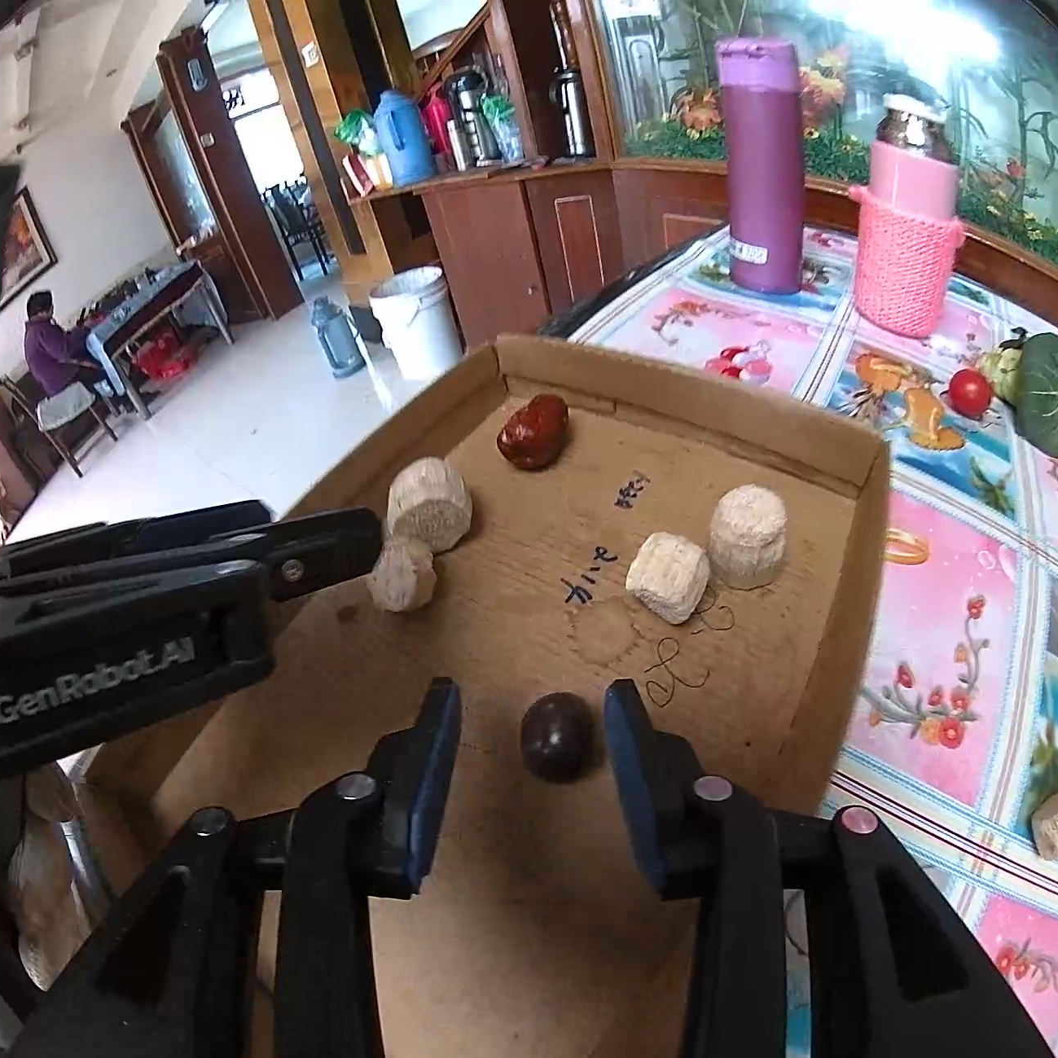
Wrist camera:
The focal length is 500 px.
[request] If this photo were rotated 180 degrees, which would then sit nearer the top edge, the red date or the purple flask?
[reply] The red date.
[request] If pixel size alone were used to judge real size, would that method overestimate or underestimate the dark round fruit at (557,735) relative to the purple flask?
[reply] Overestimate.
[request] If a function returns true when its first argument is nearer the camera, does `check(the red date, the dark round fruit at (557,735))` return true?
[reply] No.
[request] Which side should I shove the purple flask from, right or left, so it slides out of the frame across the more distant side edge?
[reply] Right.
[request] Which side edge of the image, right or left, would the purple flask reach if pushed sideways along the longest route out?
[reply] Left.
